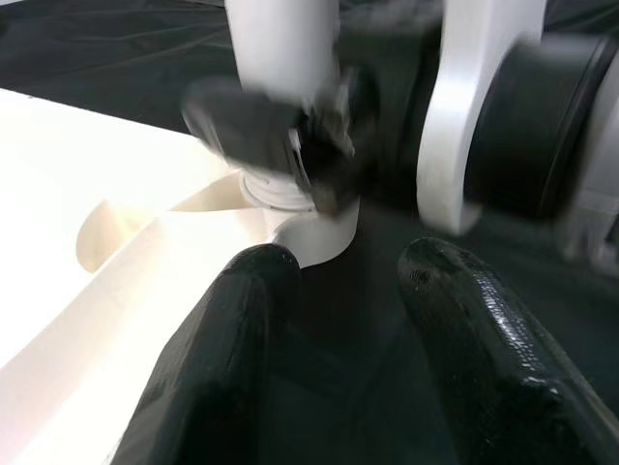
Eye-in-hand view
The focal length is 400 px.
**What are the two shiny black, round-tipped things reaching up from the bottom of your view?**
Your gripper's fingers

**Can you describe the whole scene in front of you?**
My two dark fingers reach up from the bottom of the view, with a blurry black-and-white mechanical assembly above them. A white cylindrical part stands near the top, next to a bright, pale object with a curved notch in its edge on the left. Dark, wrinkled material fills much of the background.

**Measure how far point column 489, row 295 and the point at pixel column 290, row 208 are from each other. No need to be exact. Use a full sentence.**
The estimated distance from the point at pixel column 290, row 208 to point column 489, row 295 is 5 inches.

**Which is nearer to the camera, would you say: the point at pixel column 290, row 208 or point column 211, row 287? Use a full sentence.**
Of point column 211, row 287 and the point at pixel column 290, row 208, the one nearer the lens is point column 211, row 287.

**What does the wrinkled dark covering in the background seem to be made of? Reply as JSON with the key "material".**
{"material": "fabric or plastic sheeting"}

